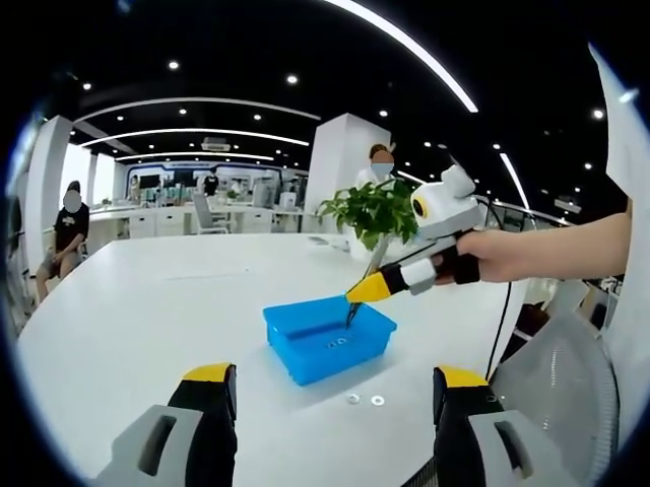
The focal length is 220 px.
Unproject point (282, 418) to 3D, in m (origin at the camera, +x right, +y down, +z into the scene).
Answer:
(-0.058, 0.165, 0.181)

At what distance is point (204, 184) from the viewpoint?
424.3 centimetres

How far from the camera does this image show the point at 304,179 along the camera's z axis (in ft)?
15.660

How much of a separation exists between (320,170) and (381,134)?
1.212 metres

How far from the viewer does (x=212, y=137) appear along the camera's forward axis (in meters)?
3.911

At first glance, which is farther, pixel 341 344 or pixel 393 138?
pixel 393 138

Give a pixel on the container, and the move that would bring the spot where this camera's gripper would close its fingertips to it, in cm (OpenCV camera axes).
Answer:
(295, 356), offset (-5.0, 4.3, 10.3)

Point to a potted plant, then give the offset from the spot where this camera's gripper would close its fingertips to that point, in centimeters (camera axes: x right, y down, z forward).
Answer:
(376, 213), offset (12.5, -22.8, 56.8)

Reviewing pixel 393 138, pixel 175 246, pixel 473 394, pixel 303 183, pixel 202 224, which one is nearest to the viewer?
pixel 473 394

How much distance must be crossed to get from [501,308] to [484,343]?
0.282m

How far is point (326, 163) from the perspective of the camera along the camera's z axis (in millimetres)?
3140

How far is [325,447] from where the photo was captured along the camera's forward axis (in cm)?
15.3

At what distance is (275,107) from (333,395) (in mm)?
4024

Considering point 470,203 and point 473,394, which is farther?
point 470,203

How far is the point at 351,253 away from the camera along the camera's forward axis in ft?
2.899

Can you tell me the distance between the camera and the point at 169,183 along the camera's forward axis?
148.38 inches

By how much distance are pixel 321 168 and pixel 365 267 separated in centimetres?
297.3

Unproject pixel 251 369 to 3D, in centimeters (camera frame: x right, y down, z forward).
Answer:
(-11.3, 13.8, 24.2)

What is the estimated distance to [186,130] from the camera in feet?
10.102
